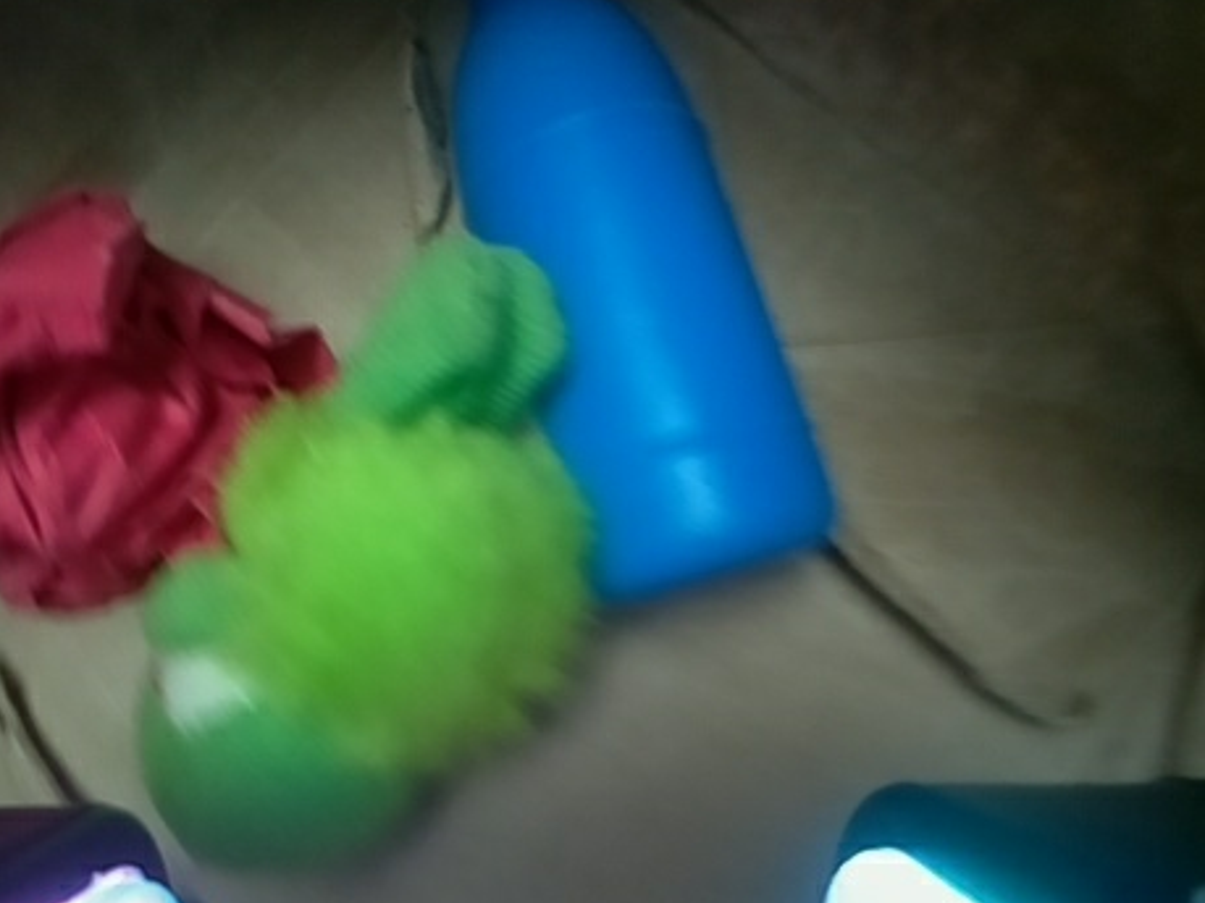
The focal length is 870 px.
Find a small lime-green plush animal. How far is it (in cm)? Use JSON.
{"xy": [384, 626], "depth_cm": 8.7}
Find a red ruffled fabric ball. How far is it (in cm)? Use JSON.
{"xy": [53, 402], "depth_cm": 9.3}
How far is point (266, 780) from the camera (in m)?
0.10
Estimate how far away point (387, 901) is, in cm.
12.3
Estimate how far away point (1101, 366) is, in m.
0.13
